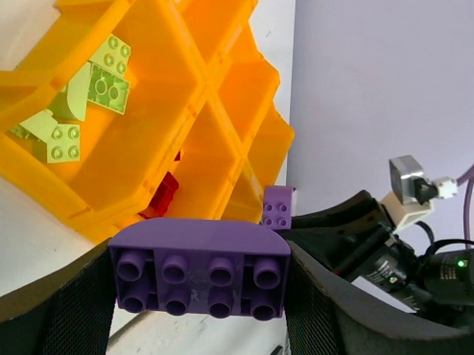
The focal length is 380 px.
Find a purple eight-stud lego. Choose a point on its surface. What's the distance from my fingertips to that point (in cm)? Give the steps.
Where the fingertips would meet: pixel (200, 244), depth ~ 14.9 cm
Purple eight-stud lego: pixel (200, 270), depth ~ 12.8 cm
Ahead = object depth - fingertip depth = 12.8 - 14.9 = -2.1 cm
Right of the fingertips ~ 0.1 cm
Down from the fingertips ~ 0.6 cm
Distance = sqrt(ahead**2 + right**2 + down**2) = sqrt((-2.1)**2 + 0.1**2 + 0.6**2) = 2.2 cm
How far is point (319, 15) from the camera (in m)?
0.725
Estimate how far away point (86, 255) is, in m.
0.122
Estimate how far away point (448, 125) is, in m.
0.681
